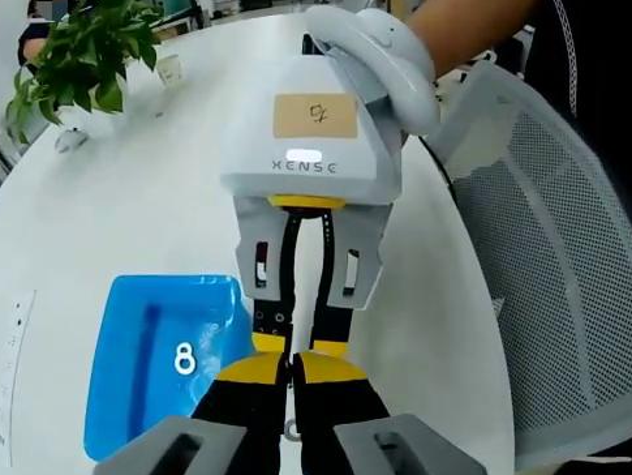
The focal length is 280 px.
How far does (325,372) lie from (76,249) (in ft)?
1.263

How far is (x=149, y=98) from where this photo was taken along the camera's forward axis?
551 millimetres

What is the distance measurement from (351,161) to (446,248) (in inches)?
8.97

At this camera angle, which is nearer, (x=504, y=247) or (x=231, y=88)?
(x=504, y=247)

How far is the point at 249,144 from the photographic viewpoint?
8.0cm

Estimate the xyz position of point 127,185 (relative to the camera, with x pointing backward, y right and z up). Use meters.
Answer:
(-0.346, -0.289, 0.078)

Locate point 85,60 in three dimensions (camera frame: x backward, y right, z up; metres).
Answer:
(-0.251, -0.360, 0.284)

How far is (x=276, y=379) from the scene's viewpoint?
0.090 meters

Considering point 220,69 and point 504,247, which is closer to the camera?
point 504,247

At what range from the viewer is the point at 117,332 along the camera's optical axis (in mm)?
181

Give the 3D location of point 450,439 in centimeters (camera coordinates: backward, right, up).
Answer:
(-15.9, 11.4, -16.3)

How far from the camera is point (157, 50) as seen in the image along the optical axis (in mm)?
991

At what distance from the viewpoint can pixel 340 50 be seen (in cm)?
8.0

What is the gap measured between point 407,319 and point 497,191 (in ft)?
0.691

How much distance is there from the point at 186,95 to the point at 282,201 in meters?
0.599

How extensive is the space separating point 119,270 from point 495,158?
0.491 meters

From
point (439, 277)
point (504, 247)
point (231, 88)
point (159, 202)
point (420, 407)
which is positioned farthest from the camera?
point (231, 88)

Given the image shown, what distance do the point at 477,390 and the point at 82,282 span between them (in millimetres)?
439

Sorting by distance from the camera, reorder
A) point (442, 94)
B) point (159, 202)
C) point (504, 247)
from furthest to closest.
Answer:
point (442, 94) → point (159, 202) → point (504, 247)

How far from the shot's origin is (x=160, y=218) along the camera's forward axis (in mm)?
303

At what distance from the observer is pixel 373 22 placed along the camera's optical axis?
0.068m

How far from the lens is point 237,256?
0.156 m

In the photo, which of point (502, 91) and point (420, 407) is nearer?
point (420, 407)
